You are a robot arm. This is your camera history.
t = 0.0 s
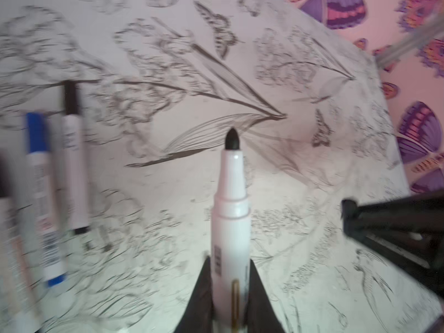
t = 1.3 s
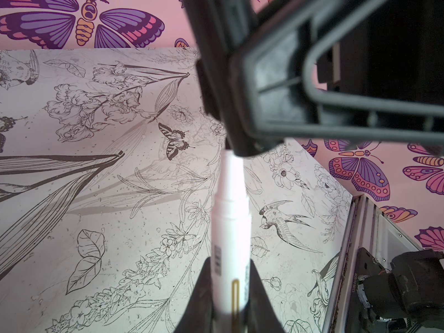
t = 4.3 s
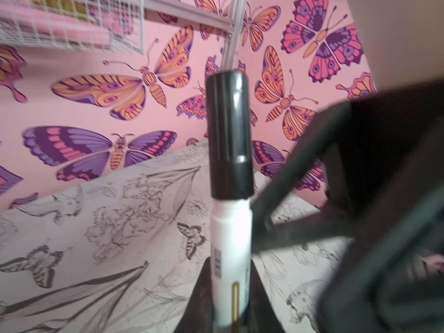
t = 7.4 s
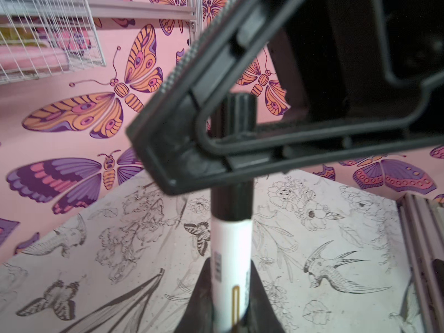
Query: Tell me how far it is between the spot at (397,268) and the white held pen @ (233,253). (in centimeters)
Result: 50.2 cm
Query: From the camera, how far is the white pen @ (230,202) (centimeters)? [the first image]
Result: 6.0 cm
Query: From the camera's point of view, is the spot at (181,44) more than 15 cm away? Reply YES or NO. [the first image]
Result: YES
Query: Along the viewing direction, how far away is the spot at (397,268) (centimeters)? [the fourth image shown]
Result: 37.3 cm
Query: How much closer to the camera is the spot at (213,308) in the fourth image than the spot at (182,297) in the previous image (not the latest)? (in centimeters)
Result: 27.1 cm
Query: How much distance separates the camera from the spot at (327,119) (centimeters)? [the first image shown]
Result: 40.0 cm
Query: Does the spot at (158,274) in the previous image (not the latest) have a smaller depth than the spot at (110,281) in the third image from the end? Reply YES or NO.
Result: NO
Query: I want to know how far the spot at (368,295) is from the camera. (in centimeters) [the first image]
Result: 34.2 cm
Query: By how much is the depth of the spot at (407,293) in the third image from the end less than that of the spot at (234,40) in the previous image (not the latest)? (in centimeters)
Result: 35.4 cm
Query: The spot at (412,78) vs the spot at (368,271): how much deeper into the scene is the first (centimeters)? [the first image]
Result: 19.4 cm
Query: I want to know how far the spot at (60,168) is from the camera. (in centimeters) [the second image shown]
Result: 27.8 cm
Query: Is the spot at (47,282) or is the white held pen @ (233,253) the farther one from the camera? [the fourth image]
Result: the spot at (47,282)
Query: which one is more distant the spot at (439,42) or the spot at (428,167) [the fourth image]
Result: the spot at (428,167)
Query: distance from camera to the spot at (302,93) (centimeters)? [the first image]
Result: 37.5 cm
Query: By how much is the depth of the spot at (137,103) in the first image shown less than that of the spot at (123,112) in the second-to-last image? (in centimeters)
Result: 27.8 cm
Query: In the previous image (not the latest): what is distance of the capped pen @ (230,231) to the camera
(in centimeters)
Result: 5.6 cm
